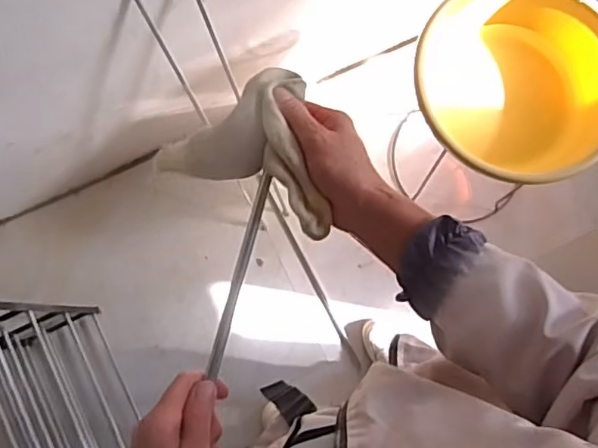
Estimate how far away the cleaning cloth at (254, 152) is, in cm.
49.8
